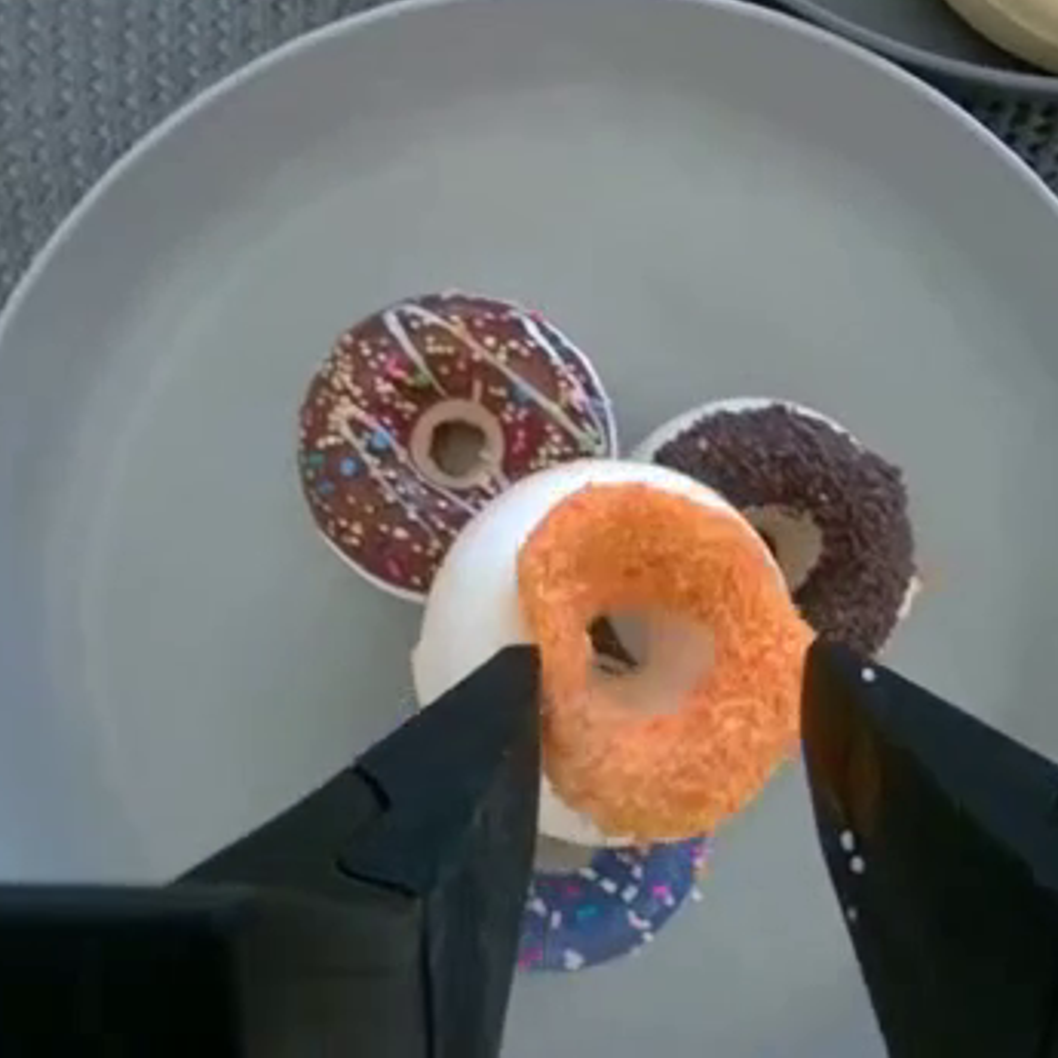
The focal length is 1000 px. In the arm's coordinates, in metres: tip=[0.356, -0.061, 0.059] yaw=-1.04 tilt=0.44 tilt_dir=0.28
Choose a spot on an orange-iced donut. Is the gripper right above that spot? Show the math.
Orange-iced donut: at (657, 657)
Spot straight below the gripper: (639, 686)
Gap right in the picture ≈ 0.003 m
Gap up in the picture ≈ 0.003 m
Picture right, in the arm's axes = (cos(yaw), sin(yaw)) = (cos(-1.04), sin(-1.04)) = (0.506, -0.862)
Picture up, in the arm's axes = (-sin(yaw), cos(yaw)) = (0.862, 0.506)
Move = gap right × picture right + gap up × picture up = 0.003 × (0.506, -0.862) + 0.003 × (0.862, 0.506) = (0.004, -0.001) m
Target = tip + move = (0.356, -0.061) + (0.004, -0.001) = (0.360, -0.062) m
Distance to move = √(0.004² + (-0.001)²) = 0.004 m
Lined up (within 0.02 m)? 0.004 < 0.02, so yes
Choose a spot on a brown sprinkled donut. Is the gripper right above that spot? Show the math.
Brown sprinkled donut: at (452, 440)
Spot straight below the gripper: (639, 686)
Gap right in the picture ≈ -0.020 m
Gap up in the picture ≈ 0.033 m
Picture right, in the arm's axes = (cos(yaw), sin(yaw)) = (cos(-1.04), sin(-1.04)) = (0.506, -0.862)
Picture up, in the arm's axes = (-sin(yaw), cos(yaw)) = (0.862, 0.506)
Move = gap right × picture right + gap up × picture up = -0.020 × (0.506, -0.862) + 0.033 × (0.862, 0.506) = (0.018, 0.034) m
Target = tip + move = (0.356, -0.061) + (0.018, 0.034) = (0.374, -0.027) m
Distance to move = √(0.018² + 0.034²) = 0.038 m
Lined up (within 0.02 m)? 0.038 ≥ 0.02, so no
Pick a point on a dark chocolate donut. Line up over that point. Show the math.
Dark chocolate donut: at (817, 522)
Spot straight below the gripper: (639, 686)
Gap right in the picture ≈ 0.034 m
Gap up in the picture ≈ 0.021 m
Picture right, in the arm's axes = (cos(yaw), sin(yaw)) = (cos(-1.04), sin(-1.04)) = (0.506, -0.862)
Picture up, in the arm's axes = (-sin(yaw), cos(yaw)) = (0.862, 0.506)
Move = gap right × picture right + gap up × picture up = 0.034 × (0.506, -0.862) + 0.021 × (0.862, 0.506) = (0.035, -0.019) m
Target = tip + move = (0.356, -0.061) + (0.035, -0.019) = (0.391, -0.080) m
Distance to move = √(0.035² + (-0.019)²) = 0.040 m
Lined up before moving (within 0.02 m)? 0.040 ≥ 0.02, so no
